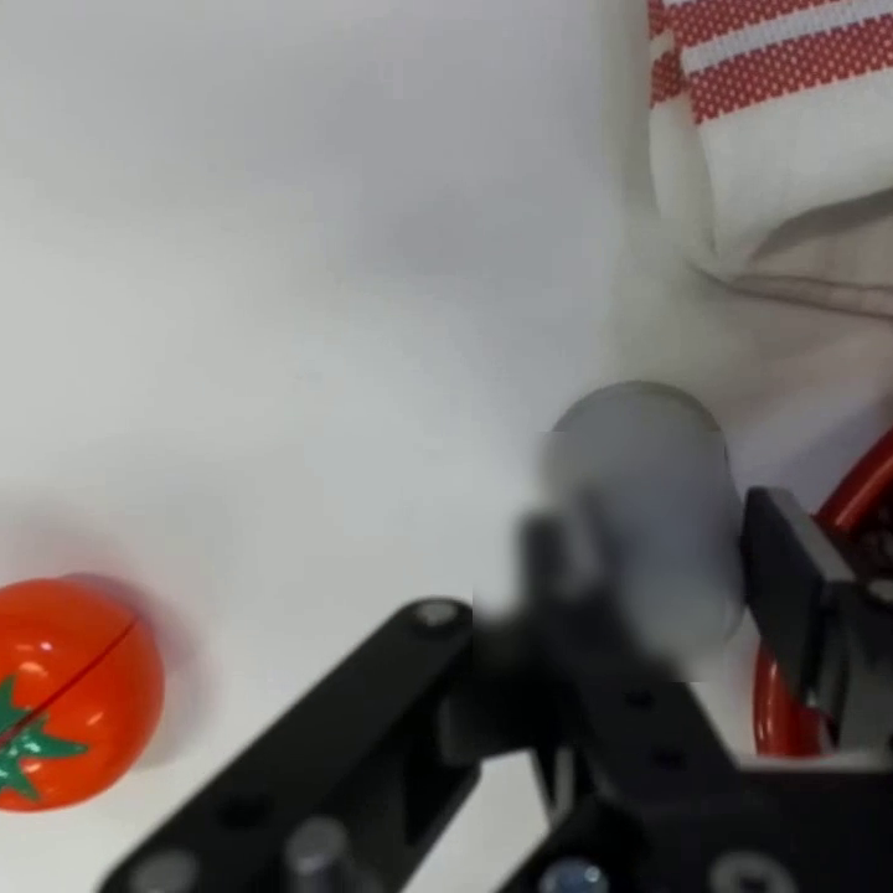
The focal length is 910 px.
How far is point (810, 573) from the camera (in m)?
0.14
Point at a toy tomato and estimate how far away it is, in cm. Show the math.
Pixel: (40, 695)
Edges: (3, 587), (75, 803)
Apparent size = sqrt((75 - 3)^2 + (803 - 587)^2) = 228 px
True size: about 5.7 cm
Depth = focal length * true size / apparent size = 910 * 5.7 / 228 = 22.8 cm
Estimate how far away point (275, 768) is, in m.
0.09
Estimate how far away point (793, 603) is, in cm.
14.6
